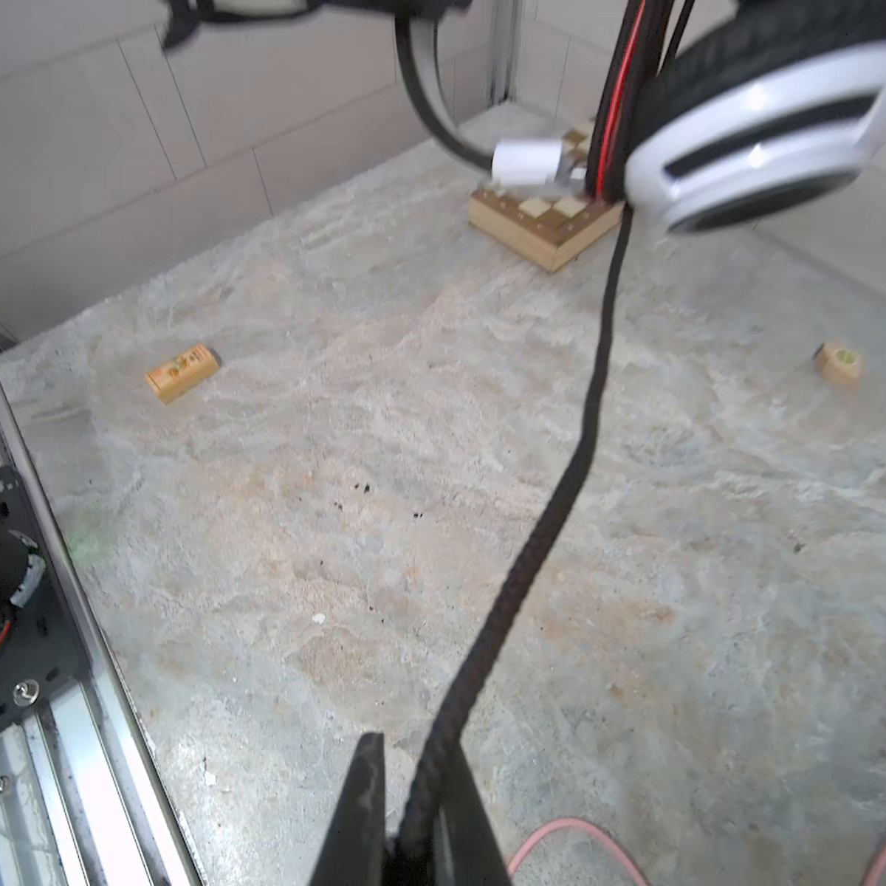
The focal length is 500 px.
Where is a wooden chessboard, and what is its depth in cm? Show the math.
Pixel: (548, 229)
Edges: (474, 226), (603, 235)
Span in the image = sqrt((603 - 474)^2 + (235 - 226)^2) = 129 px
Real span: about 13.7 cm
Distance from the camera = focal length * real span / span in the image = 500 * 13.7 / 129 = 53.1 cm
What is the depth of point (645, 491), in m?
0.389
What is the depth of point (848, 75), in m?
0.164
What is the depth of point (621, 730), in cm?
31.0
